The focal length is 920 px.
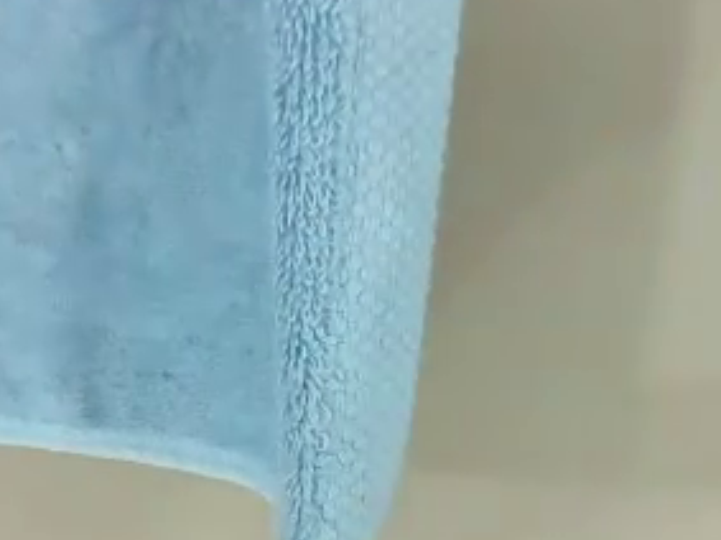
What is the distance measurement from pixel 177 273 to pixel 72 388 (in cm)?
4.2

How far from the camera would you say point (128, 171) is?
226 millimetres

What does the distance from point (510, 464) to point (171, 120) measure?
0.128m

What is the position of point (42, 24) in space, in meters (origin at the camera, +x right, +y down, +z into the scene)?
(-0.079, -0.063, 0.218)

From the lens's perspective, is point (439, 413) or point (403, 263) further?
point (439, 413)

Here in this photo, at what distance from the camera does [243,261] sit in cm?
23.2

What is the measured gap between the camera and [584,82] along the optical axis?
0.759ft

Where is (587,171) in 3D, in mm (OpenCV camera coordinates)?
(59, -26, 236)

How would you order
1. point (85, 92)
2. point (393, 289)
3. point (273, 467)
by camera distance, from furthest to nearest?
point (273, 467) > point (85, 92) > point (393, 289)

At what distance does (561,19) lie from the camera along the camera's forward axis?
22.8 cm

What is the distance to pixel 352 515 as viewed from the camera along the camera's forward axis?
13.6cm

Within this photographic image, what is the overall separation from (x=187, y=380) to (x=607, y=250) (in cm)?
11.6

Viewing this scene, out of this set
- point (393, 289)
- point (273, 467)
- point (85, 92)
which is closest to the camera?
point (393, 289)

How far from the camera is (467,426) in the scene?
0.804 ft

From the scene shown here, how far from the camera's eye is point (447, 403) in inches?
9.58

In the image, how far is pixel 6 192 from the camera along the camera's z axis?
0.224 meters

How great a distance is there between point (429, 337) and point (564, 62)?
3.13 inches

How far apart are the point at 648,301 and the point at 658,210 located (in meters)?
0.025

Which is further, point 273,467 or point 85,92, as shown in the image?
point 273,467

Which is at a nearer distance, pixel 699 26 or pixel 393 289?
pixel 393 289

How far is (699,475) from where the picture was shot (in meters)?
0.254

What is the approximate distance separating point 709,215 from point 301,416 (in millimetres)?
149

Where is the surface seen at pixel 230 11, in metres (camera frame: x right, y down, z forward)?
(-0.031, -0.064, 0.221)
